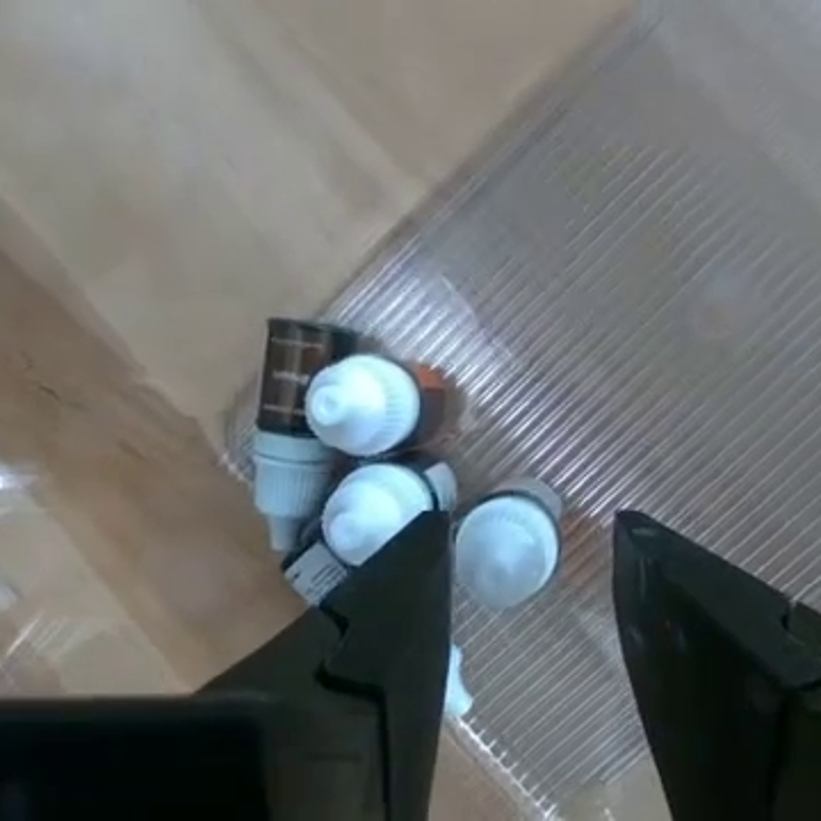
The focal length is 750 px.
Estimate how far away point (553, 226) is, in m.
0.163
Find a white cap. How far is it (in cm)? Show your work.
Location: (361, 400)
Edge pixels: (306, 404), (418, 404)
Apparent size = 418 - 306 = 112 px
Physical size: about 2.0 cm
Depth = focal length * physical size / apparent size = 750 * 2.0 / 112 = 13.4 cm
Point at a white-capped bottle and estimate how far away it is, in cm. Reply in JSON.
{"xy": [509, 534], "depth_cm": 13.8}
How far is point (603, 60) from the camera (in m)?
0.160
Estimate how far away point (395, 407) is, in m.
0.135
